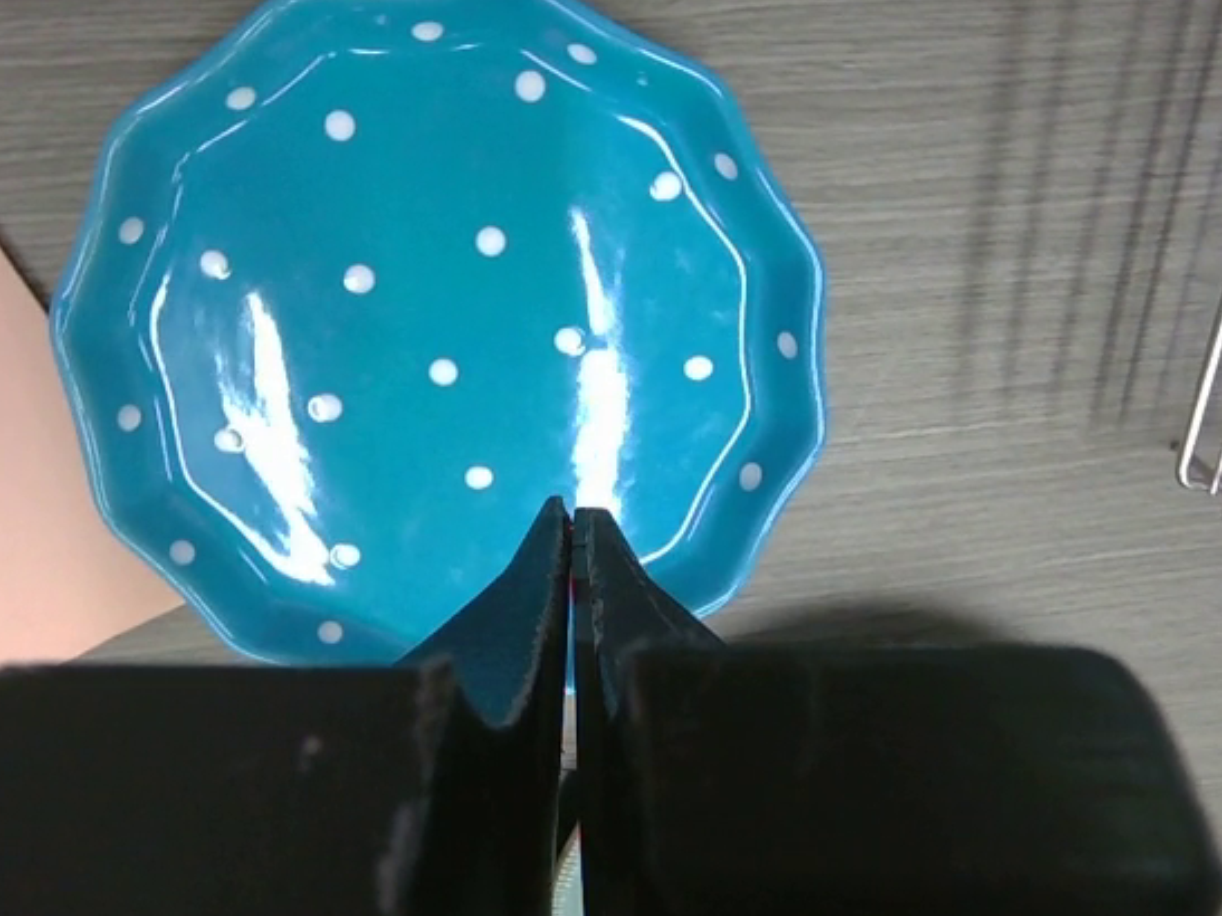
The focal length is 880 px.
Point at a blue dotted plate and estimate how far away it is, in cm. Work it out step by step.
Position in the image: (443, 258)
Edge pixels: (62, 366), (815, 250)
Size in the image = sqrt((815 - 62)**2 + (366 - 250)**2) = 762 px
Actual size ~ 18.9 cm
Depth = focal length * actual size / size in the image = 880 * 18.9 / 762 = 21.8 cm
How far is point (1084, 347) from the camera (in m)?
0.266
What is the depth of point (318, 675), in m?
0.035
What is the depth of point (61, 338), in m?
0.210
